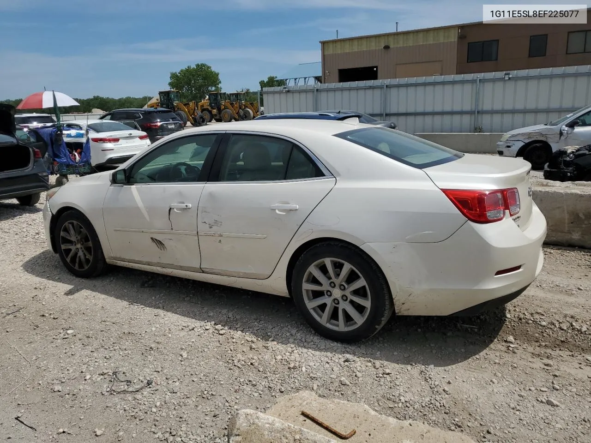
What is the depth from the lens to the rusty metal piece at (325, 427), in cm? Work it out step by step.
Edges: (300, 414), (355, 434)
Real span across the line of sight ≈ 29.8 cm
Apparent span = √((355 − 300)² + (434 − 414)²) = 59 px
Focal length ≈ 480 px
Distance = focal length × real span ÷ apparent span = 480 × 29.8 ÷ 59 = 242.4 cm
